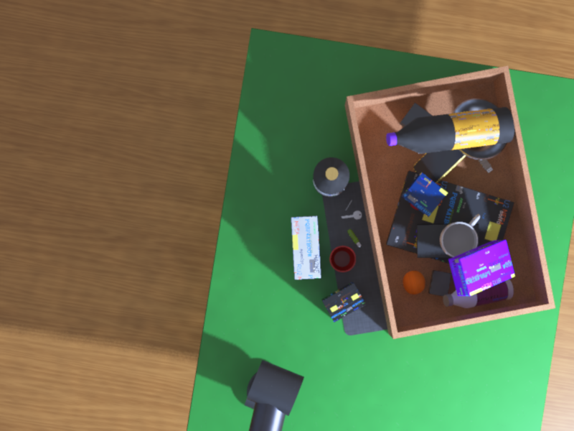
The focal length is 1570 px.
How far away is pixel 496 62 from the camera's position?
472.4 cm

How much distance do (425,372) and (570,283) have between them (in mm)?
863

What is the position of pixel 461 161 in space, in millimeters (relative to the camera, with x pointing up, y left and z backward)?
(138, -450, -4036)

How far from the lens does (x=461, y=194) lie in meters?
3.979

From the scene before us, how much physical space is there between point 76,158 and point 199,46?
50.3cm

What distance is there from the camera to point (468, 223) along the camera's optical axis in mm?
3977

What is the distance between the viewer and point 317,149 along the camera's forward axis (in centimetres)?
404.5

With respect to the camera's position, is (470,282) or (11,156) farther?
(11,156)

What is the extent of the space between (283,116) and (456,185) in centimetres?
48.1

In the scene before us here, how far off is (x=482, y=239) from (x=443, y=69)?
0.452 meters

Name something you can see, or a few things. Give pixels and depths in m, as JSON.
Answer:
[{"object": "block", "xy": [439, 283], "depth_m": 3.986}, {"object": "mug", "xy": [459, 238], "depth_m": 3.934}]

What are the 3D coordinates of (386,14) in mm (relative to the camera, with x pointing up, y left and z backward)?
(607, -300, -4732)

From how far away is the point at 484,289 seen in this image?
381.3 centimetres

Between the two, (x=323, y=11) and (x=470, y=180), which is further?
(x=323, y=11)

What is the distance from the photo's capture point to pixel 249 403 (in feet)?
12.749

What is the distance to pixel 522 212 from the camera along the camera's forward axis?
155.93 inches

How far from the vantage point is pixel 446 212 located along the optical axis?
397.8 centimetres

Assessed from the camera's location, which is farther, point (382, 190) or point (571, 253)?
point (571, 253)
